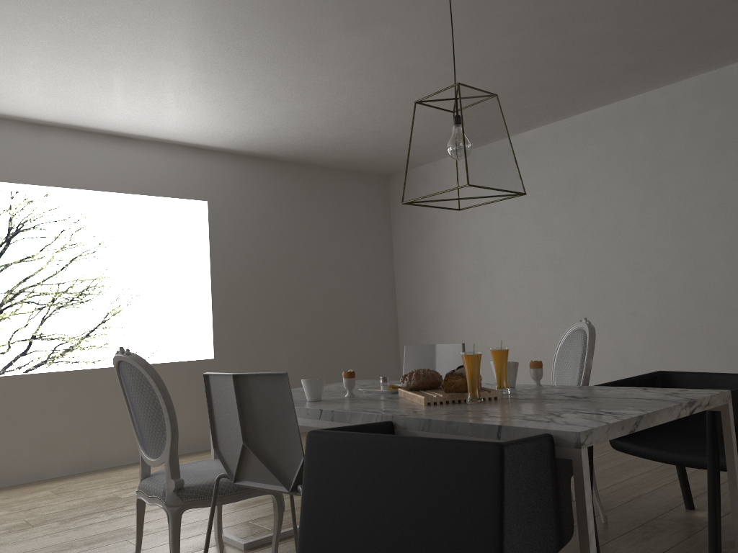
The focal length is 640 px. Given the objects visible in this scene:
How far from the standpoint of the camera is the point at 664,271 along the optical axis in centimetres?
437

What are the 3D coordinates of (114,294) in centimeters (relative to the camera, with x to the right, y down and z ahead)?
(-198, 14, 498)

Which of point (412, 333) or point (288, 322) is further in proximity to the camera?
point (412, 333)

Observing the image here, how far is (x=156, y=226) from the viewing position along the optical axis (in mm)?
5257

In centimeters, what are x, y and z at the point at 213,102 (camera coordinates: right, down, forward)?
(-101, -113, 416)

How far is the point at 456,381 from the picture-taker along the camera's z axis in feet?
6.95

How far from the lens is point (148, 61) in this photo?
3498 mm

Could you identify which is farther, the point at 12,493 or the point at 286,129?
the point at 286,129

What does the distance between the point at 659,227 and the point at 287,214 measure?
9.80ft

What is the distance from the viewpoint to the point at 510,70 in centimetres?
394

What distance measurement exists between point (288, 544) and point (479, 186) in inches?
63.3

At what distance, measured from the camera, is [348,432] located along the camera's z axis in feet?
5.13

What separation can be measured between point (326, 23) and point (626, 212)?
8.54ft

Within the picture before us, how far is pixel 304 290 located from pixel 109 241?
1.65m

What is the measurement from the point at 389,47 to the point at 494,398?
2.18 meters

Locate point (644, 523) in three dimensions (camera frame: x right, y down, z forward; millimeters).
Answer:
(1100, 988, 2551)

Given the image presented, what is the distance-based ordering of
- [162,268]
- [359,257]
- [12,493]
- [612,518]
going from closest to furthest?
[612,518]
[12,493]
[162,268]
[359,257]

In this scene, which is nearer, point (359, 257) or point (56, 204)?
point (56, 204)

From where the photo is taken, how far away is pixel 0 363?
442cm

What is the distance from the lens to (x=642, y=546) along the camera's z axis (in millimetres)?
2305

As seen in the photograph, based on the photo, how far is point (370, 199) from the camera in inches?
248

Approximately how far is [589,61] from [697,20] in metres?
0.62

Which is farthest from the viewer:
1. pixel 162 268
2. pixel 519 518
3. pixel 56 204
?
pixel 162 268
